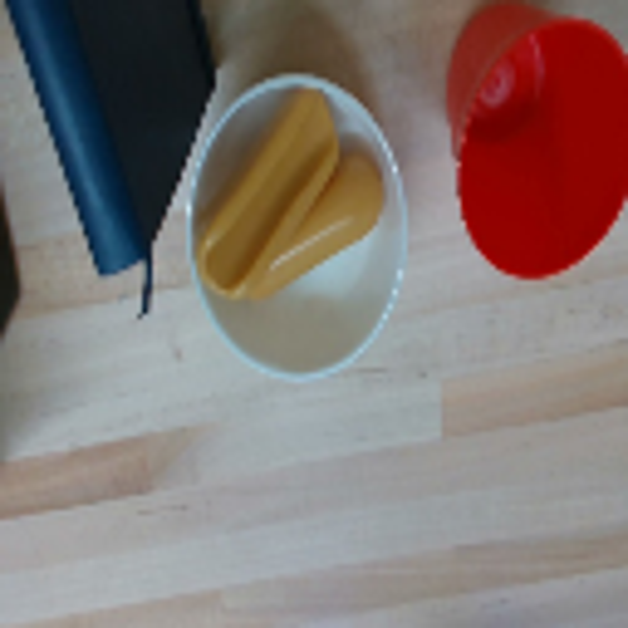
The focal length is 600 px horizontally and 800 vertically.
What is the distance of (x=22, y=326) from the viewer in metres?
0.358

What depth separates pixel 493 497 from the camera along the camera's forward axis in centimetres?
41.4

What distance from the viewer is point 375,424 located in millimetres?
392

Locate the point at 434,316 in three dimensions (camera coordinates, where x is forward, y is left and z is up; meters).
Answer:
(0.367, -0.072, -0.002)

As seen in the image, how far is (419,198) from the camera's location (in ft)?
1.124

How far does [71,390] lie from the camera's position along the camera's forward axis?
1.219ft

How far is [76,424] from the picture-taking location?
0.379 metres

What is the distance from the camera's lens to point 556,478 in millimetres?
409

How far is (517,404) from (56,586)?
322 millimetres

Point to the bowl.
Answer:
[296, 228]

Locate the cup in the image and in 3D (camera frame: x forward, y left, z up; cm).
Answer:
(547, 144), at (31.1, -11.8, 6.4)

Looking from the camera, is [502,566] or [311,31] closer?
[311,31]

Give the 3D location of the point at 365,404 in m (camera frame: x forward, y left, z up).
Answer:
(0.387, -0.032, -0.044)

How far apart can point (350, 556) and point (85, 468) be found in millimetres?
181

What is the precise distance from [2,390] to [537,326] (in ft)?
1.066

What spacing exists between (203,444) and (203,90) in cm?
17.8

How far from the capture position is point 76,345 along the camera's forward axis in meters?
0.363
